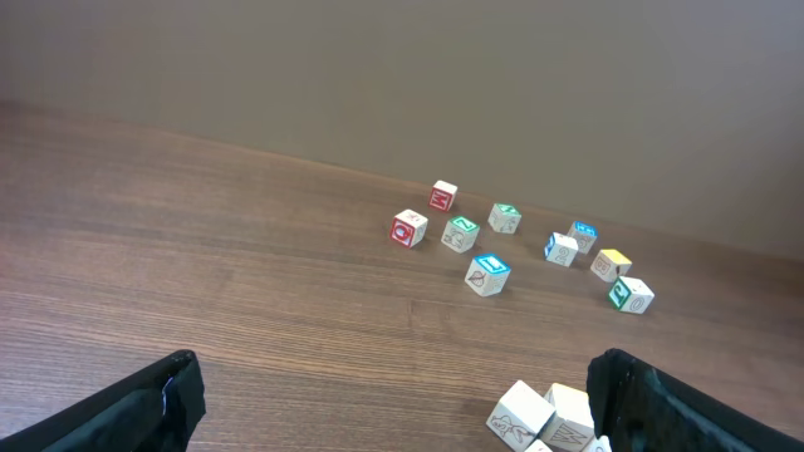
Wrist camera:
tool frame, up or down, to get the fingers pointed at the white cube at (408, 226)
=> down
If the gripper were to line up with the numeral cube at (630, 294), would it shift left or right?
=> right
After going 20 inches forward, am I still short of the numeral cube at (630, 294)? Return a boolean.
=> False
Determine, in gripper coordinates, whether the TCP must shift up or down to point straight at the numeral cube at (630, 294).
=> down
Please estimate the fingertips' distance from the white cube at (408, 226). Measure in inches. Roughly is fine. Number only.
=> 14
